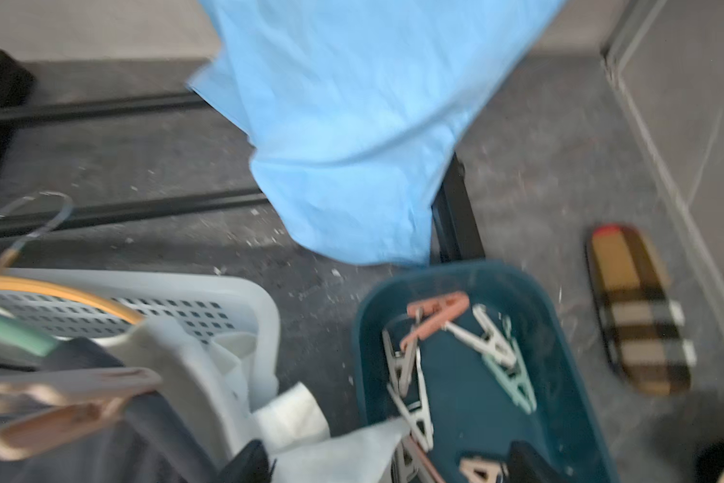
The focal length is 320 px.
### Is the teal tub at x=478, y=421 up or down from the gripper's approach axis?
Down

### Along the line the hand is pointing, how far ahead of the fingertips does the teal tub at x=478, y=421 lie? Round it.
14 cm

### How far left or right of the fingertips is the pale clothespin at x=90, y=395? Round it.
Left 11 cm

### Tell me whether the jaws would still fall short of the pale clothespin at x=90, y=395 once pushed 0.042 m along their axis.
No

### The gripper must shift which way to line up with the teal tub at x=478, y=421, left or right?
Right

